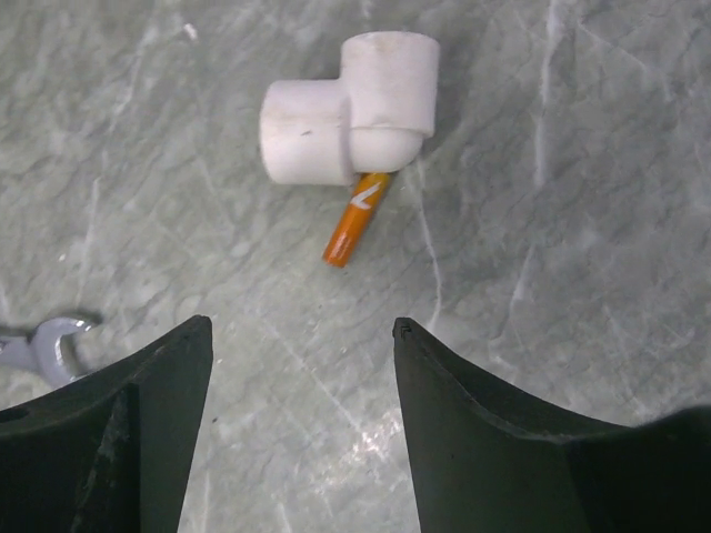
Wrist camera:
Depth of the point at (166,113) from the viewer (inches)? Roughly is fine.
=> 8
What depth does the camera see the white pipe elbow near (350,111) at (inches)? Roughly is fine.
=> 6
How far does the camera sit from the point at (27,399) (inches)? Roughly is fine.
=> 10
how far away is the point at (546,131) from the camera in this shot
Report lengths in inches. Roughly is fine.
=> 7
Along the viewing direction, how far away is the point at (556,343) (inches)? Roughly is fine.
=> 8
